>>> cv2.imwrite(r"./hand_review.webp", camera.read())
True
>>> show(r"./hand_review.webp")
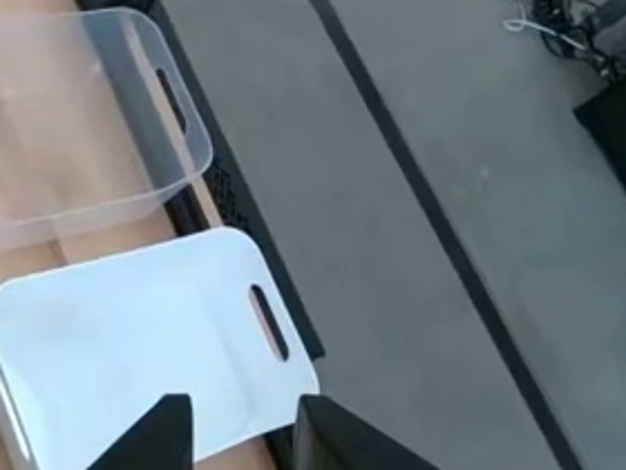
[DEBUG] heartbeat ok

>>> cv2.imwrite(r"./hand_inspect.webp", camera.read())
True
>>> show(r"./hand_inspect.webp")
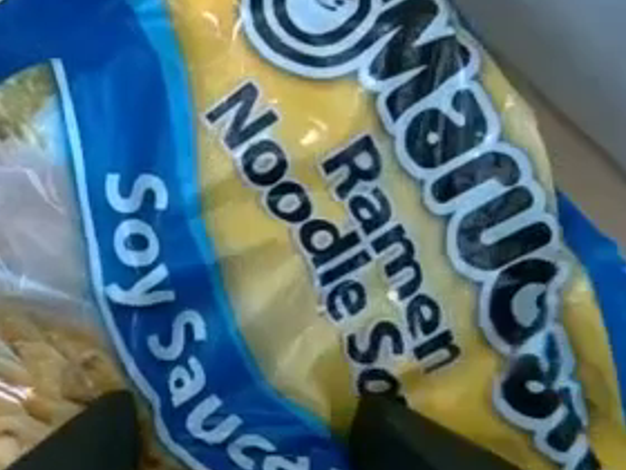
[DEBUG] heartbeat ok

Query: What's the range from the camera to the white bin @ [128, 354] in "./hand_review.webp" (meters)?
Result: Somewhere near 0.49 m.
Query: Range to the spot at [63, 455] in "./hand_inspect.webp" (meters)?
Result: 0.07 m.
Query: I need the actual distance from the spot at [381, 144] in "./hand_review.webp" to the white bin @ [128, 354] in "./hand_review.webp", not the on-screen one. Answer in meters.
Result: I get 1.59 m.
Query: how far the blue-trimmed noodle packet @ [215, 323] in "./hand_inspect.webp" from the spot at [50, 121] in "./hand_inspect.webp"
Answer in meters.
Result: Approximately 0.03 m.
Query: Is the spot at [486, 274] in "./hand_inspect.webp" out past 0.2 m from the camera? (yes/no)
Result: No.
